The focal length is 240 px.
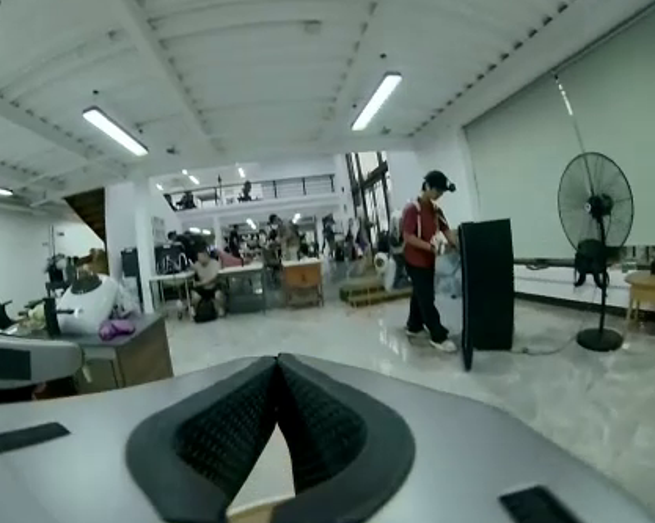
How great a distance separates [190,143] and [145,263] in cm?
209.7

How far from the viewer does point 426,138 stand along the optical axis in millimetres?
3824

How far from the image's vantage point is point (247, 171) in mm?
4461

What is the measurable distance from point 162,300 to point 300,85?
12.513ft

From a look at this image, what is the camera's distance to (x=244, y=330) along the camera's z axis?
2845 mm

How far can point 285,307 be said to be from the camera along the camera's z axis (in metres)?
3.806

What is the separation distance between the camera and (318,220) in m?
4.915

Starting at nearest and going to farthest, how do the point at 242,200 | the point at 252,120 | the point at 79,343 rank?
the point at 79,343
the point at 252,120
the point at 242,200

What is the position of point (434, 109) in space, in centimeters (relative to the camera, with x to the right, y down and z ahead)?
(175.9, -229.8, 320.3)

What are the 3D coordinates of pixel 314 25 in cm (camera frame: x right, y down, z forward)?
(-0.8, -194.9, 143.3)

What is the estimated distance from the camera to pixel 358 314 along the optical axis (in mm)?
3180

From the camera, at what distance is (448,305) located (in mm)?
3066

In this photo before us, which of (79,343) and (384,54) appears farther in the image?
(384,54)

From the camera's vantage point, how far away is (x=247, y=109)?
248.5 centimetres

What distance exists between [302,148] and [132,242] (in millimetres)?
3638

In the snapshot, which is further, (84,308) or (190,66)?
(190,66)

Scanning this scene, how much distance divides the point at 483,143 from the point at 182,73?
393.1cm

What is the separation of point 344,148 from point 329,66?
1.867 metres

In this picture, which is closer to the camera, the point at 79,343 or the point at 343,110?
the point at 79,343

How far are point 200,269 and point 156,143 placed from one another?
211.8cm

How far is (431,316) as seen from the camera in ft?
6.680

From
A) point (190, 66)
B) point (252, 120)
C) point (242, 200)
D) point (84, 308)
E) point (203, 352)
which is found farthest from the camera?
point (242, 200)

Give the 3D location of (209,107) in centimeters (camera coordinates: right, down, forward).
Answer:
(-135.0, -184.3, 222.9)
